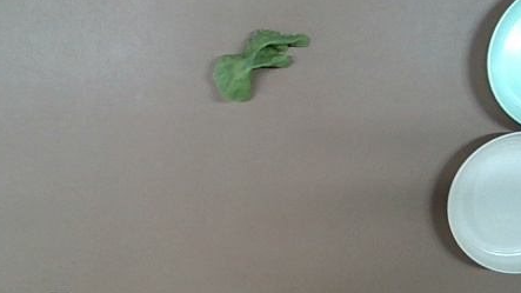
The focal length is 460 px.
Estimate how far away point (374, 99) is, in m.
0.62
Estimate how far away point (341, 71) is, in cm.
61.3
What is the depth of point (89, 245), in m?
0.66
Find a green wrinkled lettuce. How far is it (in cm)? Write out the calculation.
Pixel: (267, 46)
Opposite edges: (218, 91), (284, 36)
Apparent size = sqrt((284 - 218)^2 + (91 - 36)^2) = 86 px
True size ≈ 11.1 cm
Distance from the camera = focal length * true size / apparent size = 460 * 11.1 / 86 = 59.4 cm
